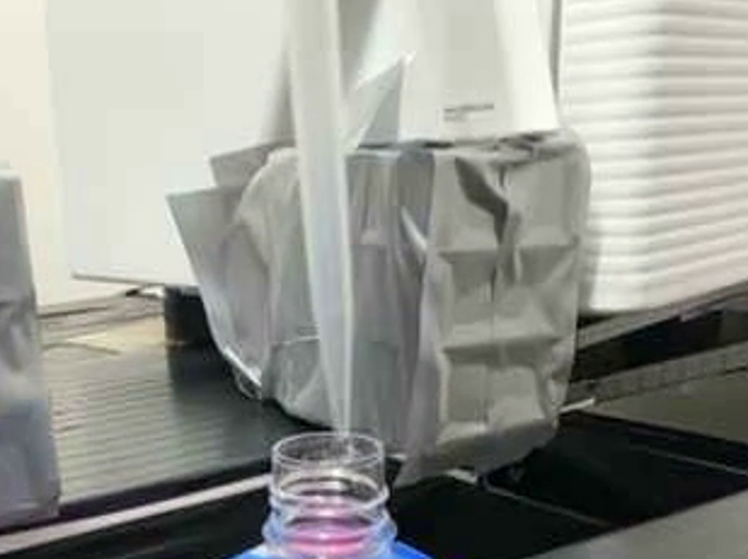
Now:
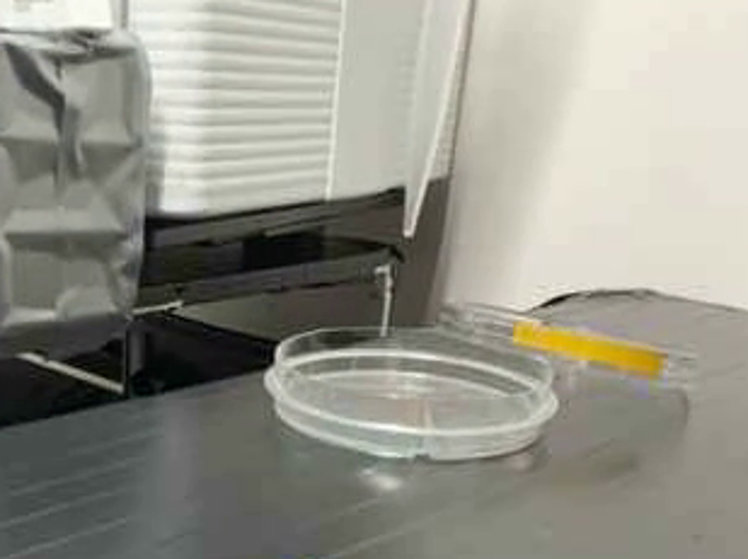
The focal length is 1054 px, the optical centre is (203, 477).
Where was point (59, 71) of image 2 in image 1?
[502, 179]
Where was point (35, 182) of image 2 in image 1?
[473, 294]
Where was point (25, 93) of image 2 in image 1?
[469, 205]
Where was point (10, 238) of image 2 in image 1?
[448, 353]
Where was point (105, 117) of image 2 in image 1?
[544, 220]
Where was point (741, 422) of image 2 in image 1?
out of view
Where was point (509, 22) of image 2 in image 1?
out of view
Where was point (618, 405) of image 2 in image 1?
out of view
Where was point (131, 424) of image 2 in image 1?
out of view
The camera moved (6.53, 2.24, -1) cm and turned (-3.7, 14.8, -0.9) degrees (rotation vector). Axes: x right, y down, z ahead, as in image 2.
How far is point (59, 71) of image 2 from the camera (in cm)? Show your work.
Same point in image 1: (502, 179)
Lens distortion: small
With the camera's turn undone = (502, 179) rotated by (3.7, -14.8, 0.9) degrees = (230, 120)
Parallax in x = 230 − 59 = 171 px
Pixels from centre = 230 − 203 = 27 px
Depth = (focal length × move right − pixels from centre × move ahead) ÷ parallax = (1054 × 6.53 − 27 × (-1)) ÷ 171 = (6882.62 − (-27)) ÷ 171 = 6909.62 ÷ 171 = 40.4 cm
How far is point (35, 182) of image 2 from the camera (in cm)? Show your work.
Same point in image 1: (473, 294)
Lens distortion: small
With the camera's turn undone = (473, 294) rotated by (3.7, -14.8, 0.9) degrees = (200, 232)
Parallax in x = 200 − 35 = 165 px
Pixels from centre = 200 − 203 = -3 px
Depth = (focal length × move right − pixels from centre × move ahead) ÷ parallax = (1054 × 6.53 − (-3) × (-1)) ÷ 165 = (6882.62 − 3) ÷ 165 = 6879.62 ÷ 165 = 41.7 cm
